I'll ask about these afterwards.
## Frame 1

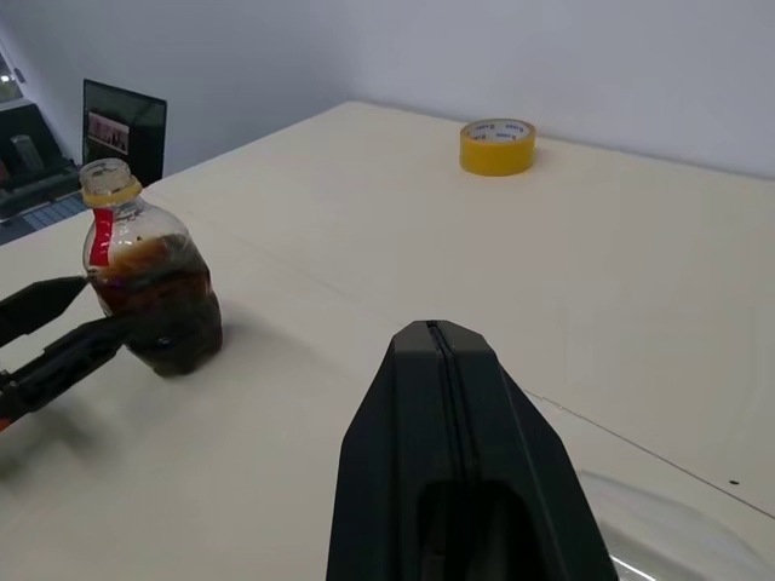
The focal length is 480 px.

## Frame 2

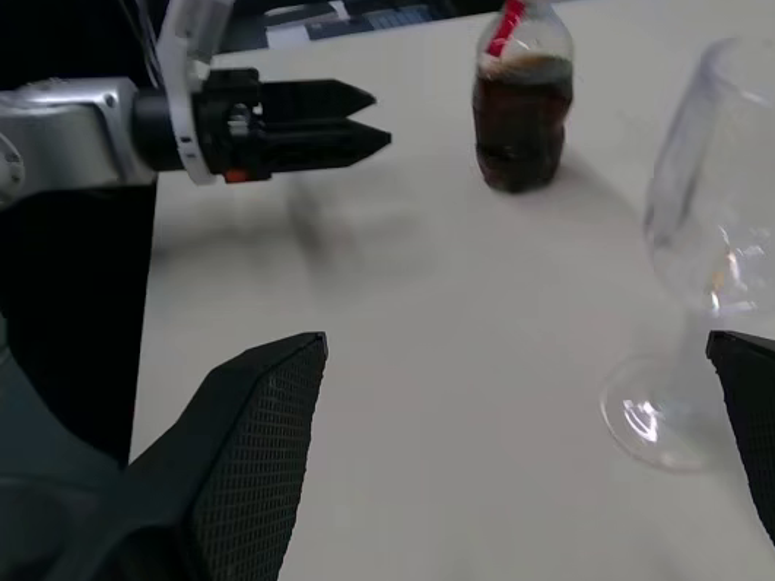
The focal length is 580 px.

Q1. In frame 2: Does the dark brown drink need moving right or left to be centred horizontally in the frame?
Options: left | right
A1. left

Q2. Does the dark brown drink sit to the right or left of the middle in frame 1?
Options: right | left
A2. left

